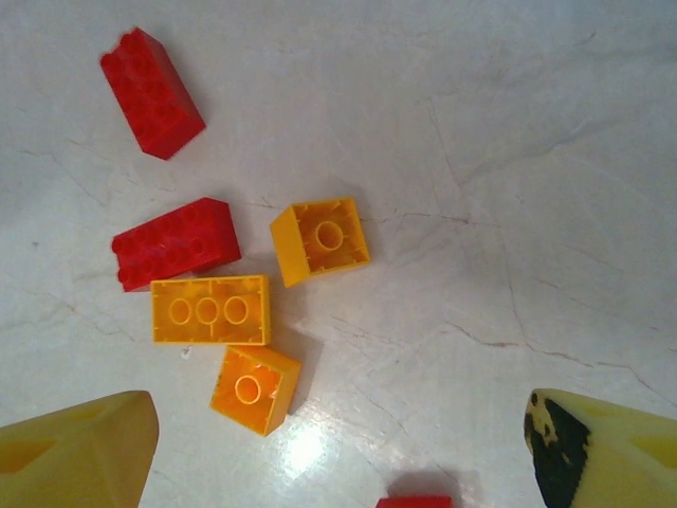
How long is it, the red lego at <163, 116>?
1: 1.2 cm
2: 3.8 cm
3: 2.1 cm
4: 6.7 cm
4
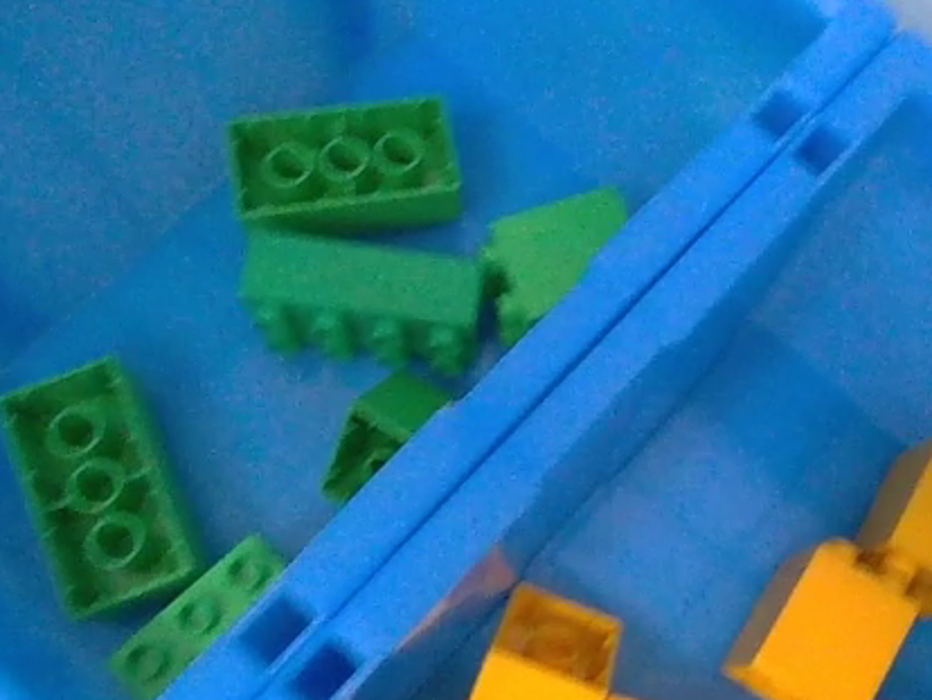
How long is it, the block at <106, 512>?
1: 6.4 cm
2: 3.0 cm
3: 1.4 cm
1
